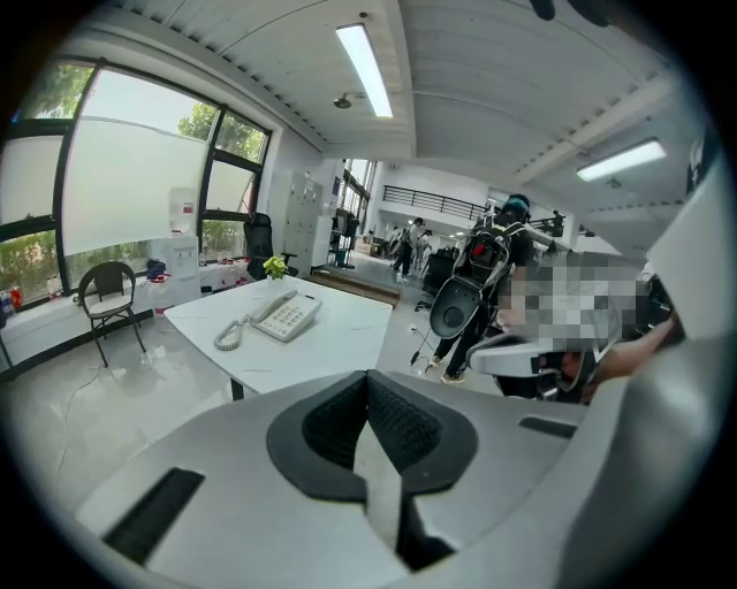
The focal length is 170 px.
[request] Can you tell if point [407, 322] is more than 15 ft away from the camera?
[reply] no
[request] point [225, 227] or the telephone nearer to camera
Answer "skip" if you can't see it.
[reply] The closer one is the telephone.
